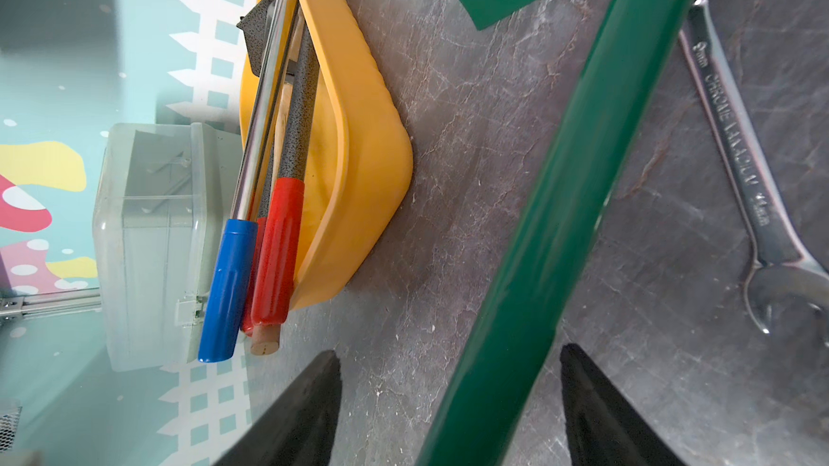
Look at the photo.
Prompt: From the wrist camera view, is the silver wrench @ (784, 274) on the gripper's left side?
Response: Nope

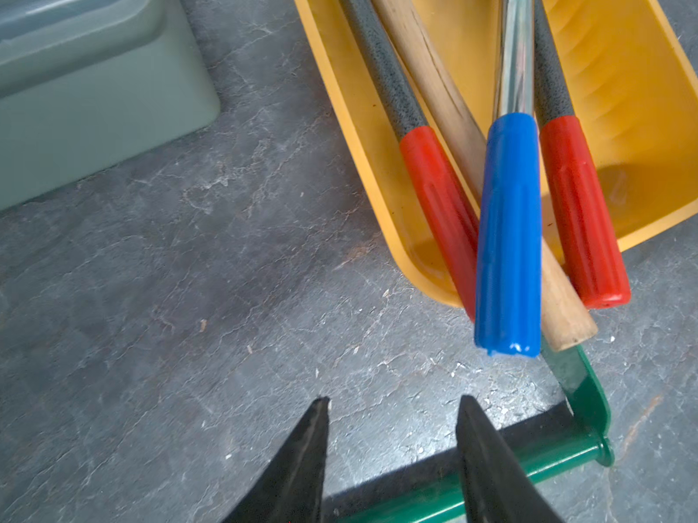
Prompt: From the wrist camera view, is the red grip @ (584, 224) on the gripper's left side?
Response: Nope

